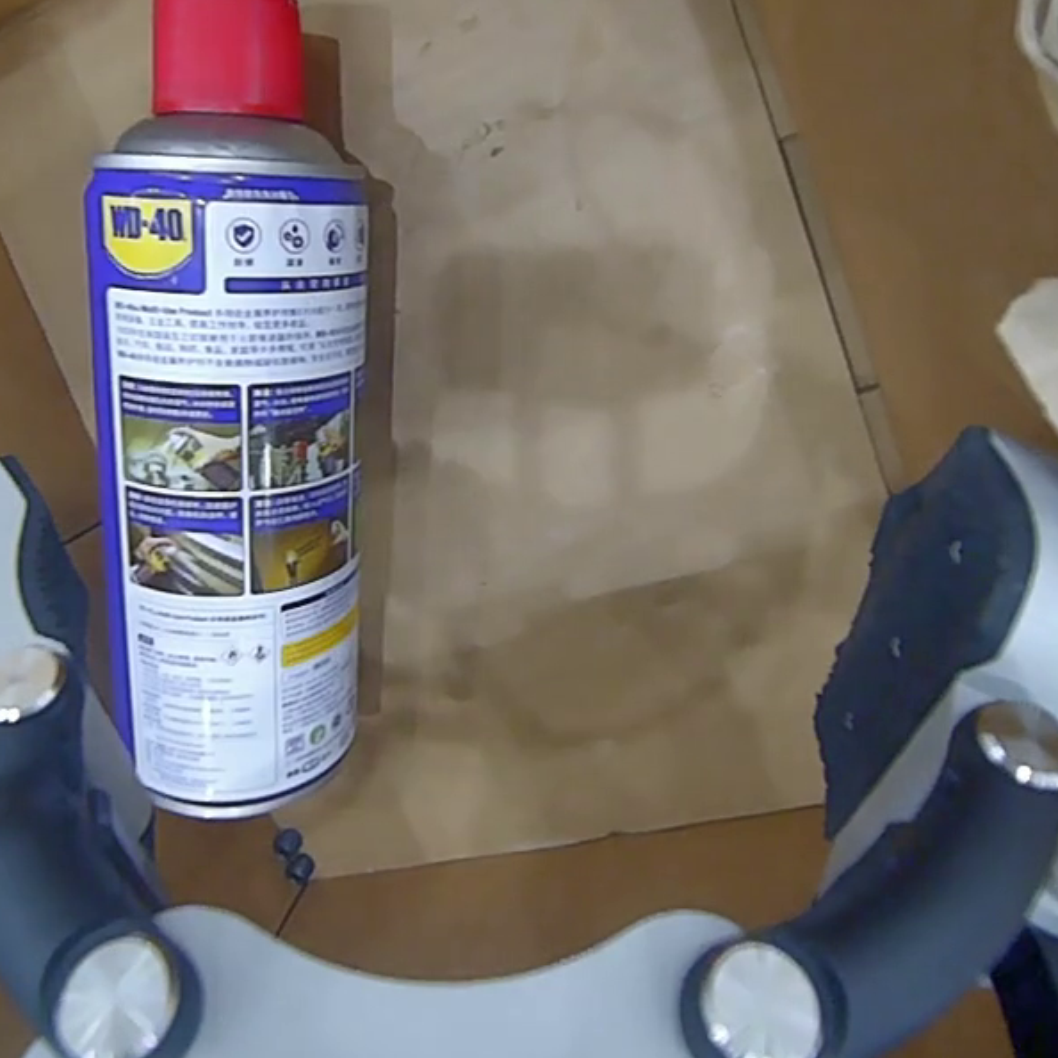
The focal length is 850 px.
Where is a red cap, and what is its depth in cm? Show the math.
Location: (227, 43)
Edge pixels: (154, 48), (302, 51)
Apparent size = √((302 - 154)² + (51 - 48)²) = 148 px
Real size ≈ 3.1 cm
Depth = focal length × real size / apparent size = 850 × 3.1 / 148 = 17.8 cm
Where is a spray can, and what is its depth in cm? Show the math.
Location: (227, 219)
Edge pixels: (98, 398), (355, 398)
Apparent size = 355 - 98 = 257 px
Real size ≈ 5.7 cm
Depth = focal length × real size / apparent size = 850 × 5.7 / 257 = 18.9 cm
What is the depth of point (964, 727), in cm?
7.0
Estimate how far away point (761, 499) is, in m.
0.221
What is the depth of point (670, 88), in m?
0.203
